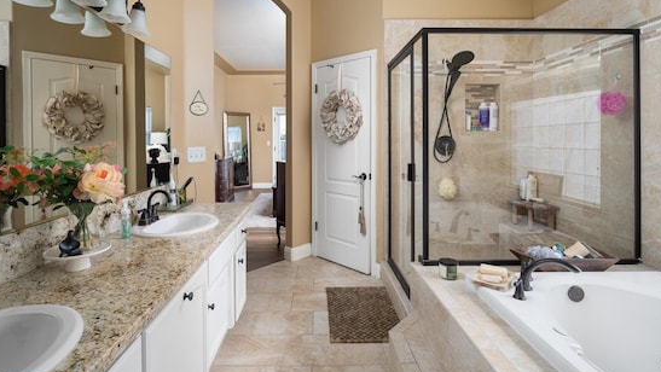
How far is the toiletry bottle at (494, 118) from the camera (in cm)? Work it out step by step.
Edge pixels: (493, 101), (493, 131)
Physical size ≈ 23.8 cm
Size in pixels = 131 − 101 = 30 px
Focal length ≈ 320 px
Distance = focal length × physical size ÷ size in pixels = 320 × 23.8 ÷ 30 = 253.9 cm
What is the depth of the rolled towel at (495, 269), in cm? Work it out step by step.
Edge pixels: (478, 268), (509, 272)
Physical size ≈ 14.9 cm
Size in pixels = √((509 − 478)² + (272 − 268)²) = 31 px
Distance = focal length × physical size ÷ size in pixels = 320 × 14.9 ÷ 31 = 153.8 cm
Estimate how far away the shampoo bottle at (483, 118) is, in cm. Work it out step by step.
Edge pixels: (483, 101), (483, 130)
Physical size ≈ 23.1 cm
Size in pixels = 130 − 101 = 29 px
Distance = focal length × physical size ÷ size in pixels = 320 × 23.1 ÷ 29 = 254.9 cm
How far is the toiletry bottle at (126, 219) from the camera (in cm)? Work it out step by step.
Edge pixels: (125, 199), (126, 239)
Physical size ≈ 19.3 cm
Size in pixels = √((126 − 125)² + (239 − 199)²) = 40 px
Distance = focal length × physical size ÷ size in pixels = 320 × 19.3 ÷ 40 = 154.4 cm
